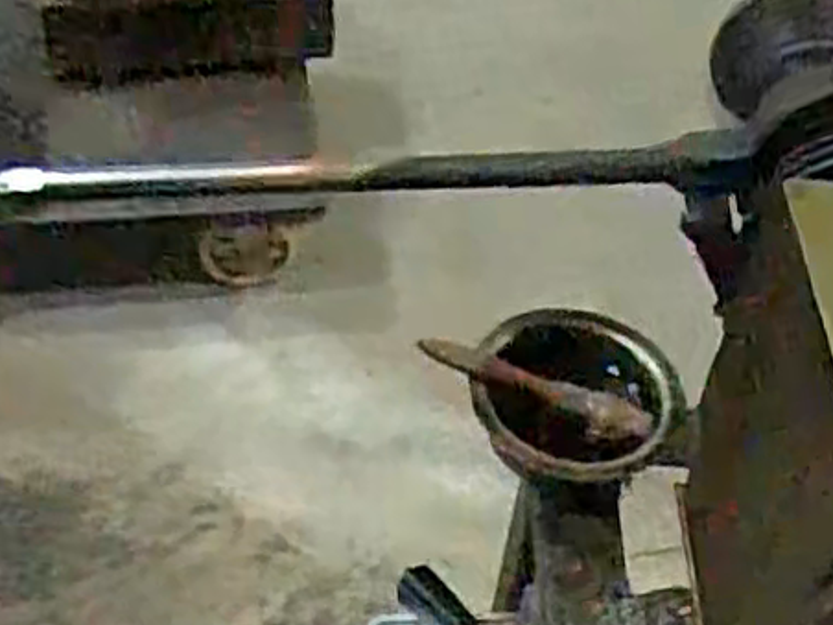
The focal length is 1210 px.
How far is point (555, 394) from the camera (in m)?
0.74
